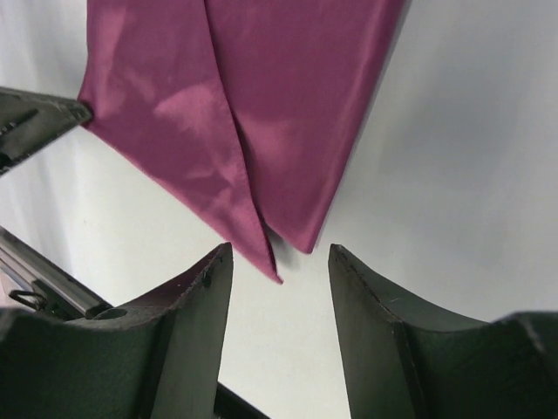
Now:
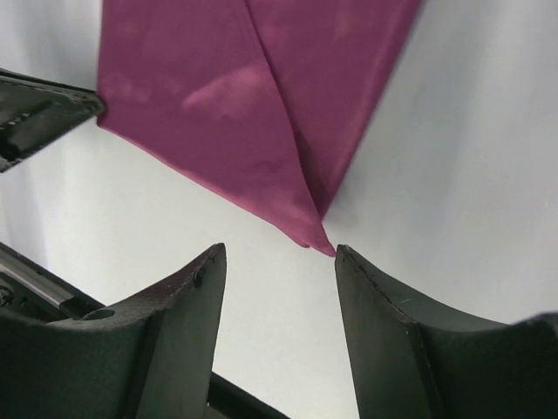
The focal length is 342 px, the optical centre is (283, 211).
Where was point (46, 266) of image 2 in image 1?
[72, 274]
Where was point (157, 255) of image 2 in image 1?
[165, 262]
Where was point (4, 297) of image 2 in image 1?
[38, 303]
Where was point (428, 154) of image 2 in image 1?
[445, 137]
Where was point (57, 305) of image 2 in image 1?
[83, 312]
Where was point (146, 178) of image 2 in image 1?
[149, 182]
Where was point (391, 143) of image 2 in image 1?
[398, 127]
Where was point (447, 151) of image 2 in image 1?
[469, 132]
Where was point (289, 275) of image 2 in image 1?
[295, 284]
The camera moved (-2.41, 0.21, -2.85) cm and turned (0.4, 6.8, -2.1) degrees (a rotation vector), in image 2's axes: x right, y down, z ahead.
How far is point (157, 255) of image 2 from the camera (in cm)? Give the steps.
Match in image 1: (165, 262)
Lens distortion: small
With the camera's turn undone = (165, 262) rotated by (-0.4, -6.8, 2.1) degrees = (115, 262)
Parallax in x = 115 - 157 = -42 px
Pixels from centre = 115 - 283 = -168 px
Depth = (focal length * move right - pixels from centre * move ahead) / parallax = (342 * (-2.41) - (-168) * (-2.85)) / (-42) = (-824.22 - 478.8) / (-42) = -1303.02 / (-42) = 31.0 cm
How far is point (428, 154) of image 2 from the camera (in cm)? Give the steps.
Match in image 1: (445, 137)
Lens distortion: small
With the camera's turn undone = (445, 137) rotated by (-0.4, -6.8, 2.1) degrees = (400, 148)
Parallax in x = 400 - 428 = -28 px
Pixels from centre = 400 - 283 = 117 px
Depth = (focal length * move right - pixels from centre * move ahead) / parallax = (342 * (-2.41) - 117 * (-2.85)) / (-28) = (-824.22 - (-333.45)) / (-28) = -490.77 / (-28) = 17.5 cm
